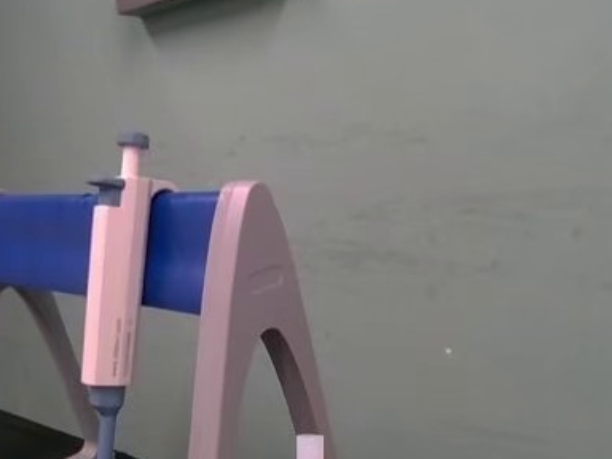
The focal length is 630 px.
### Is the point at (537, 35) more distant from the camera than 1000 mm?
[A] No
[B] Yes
[A]

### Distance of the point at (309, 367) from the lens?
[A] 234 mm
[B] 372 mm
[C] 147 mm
[B]

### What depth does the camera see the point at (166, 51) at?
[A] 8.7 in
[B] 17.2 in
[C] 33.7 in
[C]

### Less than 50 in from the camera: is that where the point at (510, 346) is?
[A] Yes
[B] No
[A]

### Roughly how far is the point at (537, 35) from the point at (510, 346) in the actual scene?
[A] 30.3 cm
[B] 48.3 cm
[A]

